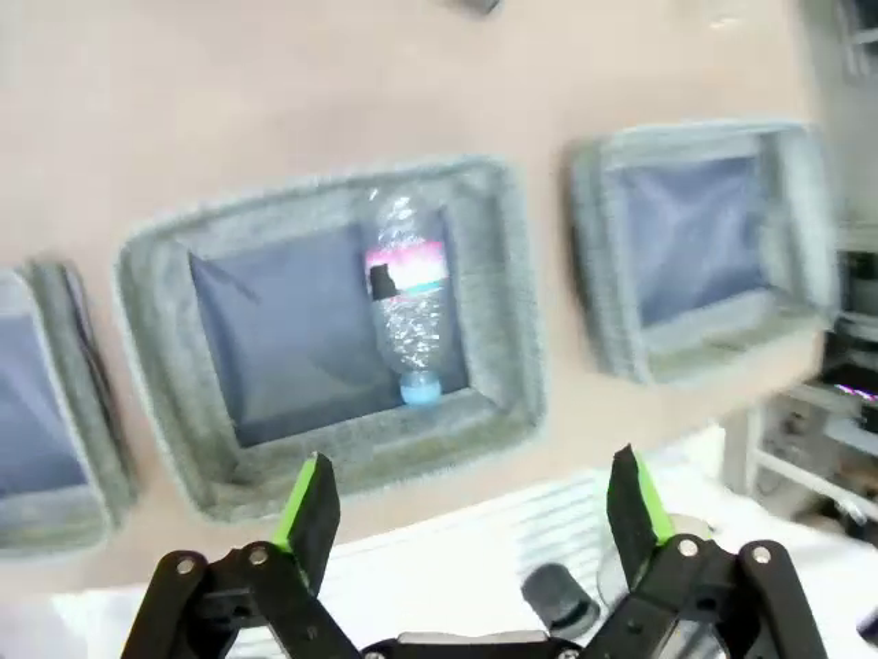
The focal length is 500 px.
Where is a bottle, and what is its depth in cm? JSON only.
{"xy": [406, 264], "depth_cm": 34.7}
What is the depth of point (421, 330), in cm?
36.8
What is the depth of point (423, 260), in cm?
34.9
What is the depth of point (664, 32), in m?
0.41
